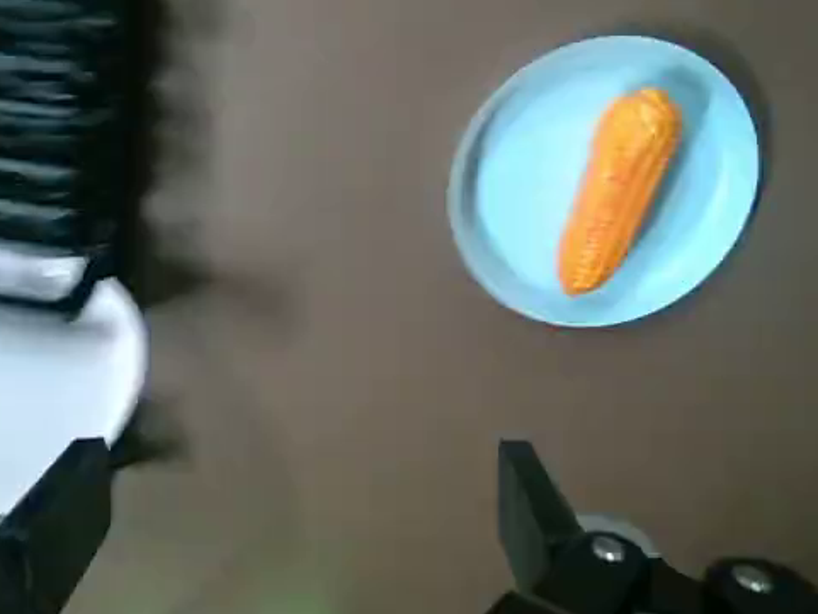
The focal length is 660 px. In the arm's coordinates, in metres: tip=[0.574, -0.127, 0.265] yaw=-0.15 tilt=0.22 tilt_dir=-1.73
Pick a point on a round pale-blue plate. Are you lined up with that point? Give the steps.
Round pale-blue plate: at (521, 160)
Going straight down, the gripper lands at: (332, 158)
Error right in the image ~ 0.118 m
Error up in the image ~ 0.000 m
Image right, in the arm's axes = (cos(yaw), sin(yaw)) = (cos(-0.15), sin(-0.15)) = (0.989, -0.149)
Image up, in the arm's axes = (-sin(yaw), cos(yaw)) = (0.149, 0.989)
Move = error right * image right + error up * image up = 0.118 * (0.989, -0.149) + 0.000 * (0.149, 0.989) = (0.117, -0.018) m
Target = tip + move = (0.574, -0.127) + (0.117, -0.018) = (0.691, -0.145) m
Length of the move = sqrt(0.117**2 + (-0.018)**2) = 0.118 m
Lined up (within 0.02 m)? 0.118 >= 0.02, so no
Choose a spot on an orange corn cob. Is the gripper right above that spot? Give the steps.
Orange corn cob: at (635, 143)
Going straight down, the gripper lands at: (332, 158)
Error right in the image ~ 0.169 m
Error up in the image ~ 0.020 m
Image right, in the arm's axes = (cos(yaw), sin(yaw)) = (cos(-0.15), sin(-0.15)) = (0.989, -0.149)
Image up, in the arm's axes = (-sin(yaw), cos(yaw)) = (0.149, 0.989)
Move = error right * image right + error up * image up = 0.169 * (0.989, -0.149) + 0.020 * (0.149, 0.989) = (0.170, -0.005) m
Target = tip + move = (0.574, -0.127) + (0.170, -0.005) = (0.744, -0.132) m
Length of the move = sqrt(0.170**2 + (-0.005)**2) = 0.170 m
Lined up (within 0.02 m)? 0.170 >= 0.02, so no
